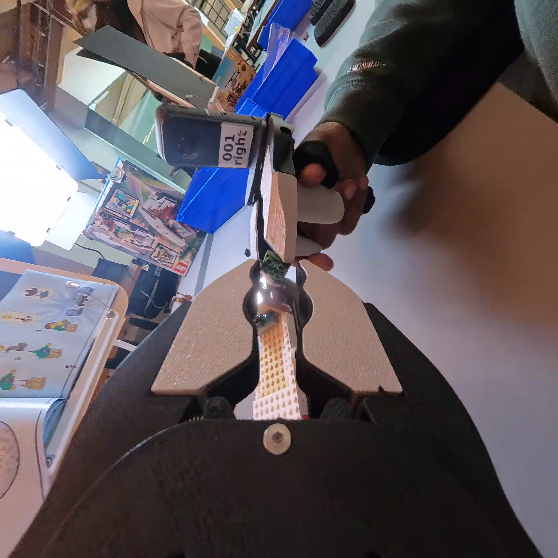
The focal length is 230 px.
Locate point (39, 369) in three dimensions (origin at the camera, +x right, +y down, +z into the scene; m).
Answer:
(-0.308, 0.117, 0.301)

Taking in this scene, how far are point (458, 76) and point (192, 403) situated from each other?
13.25 inches

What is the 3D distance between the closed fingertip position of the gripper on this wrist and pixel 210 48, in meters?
5.816

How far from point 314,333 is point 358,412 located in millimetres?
26

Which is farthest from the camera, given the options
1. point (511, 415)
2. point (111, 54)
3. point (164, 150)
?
point (111, 54)

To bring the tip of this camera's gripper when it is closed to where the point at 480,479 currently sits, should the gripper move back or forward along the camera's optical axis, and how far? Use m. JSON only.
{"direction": "back", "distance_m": 0.096}

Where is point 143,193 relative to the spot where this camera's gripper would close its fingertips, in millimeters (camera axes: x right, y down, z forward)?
(-363, -219, 484)

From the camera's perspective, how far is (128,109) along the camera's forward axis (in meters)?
4.646

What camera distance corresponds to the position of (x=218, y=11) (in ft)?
15.921

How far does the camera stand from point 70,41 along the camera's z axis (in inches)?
154.54

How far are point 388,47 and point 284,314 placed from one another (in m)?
0.272

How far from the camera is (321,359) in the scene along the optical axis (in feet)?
0.235

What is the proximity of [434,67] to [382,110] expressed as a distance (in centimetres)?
6.7

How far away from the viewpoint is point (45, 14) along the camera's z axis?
3.473 metres

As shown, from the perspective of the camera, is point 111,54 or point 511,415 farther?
point 111,54

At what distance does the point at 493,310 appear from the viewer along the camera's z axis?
0.153 metres

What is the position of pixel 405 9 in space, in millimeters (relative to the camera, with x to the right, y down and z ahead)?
(111, -236, 205)

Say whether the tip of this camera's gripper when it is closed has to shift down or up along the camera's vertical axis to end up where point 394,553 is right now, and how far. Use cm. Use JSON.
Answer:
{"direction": "down", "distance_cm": 5.2}

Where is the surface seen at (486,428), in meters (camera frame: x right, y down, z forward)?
(0.119, 0.086, 0.134)

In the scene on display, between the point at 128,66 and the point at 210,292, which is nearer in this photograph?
the point at 210,292

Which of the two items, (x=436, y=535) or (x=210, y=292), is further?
(x=210, y=292)

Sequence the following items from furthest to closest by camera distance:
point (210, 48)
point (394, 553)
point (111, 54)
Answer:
1. point (210, 48)
2. point (111, 54)
3. point (394, 553)

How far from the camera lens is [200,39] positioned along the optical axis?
1194mm

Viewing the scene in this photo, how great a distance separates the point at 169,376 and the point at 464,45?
1.167 feet

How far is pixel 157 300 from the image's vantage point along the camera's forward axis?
225.3 cm

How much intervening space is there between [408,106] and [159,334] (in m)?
0.323

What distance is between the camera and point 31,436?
239 mm
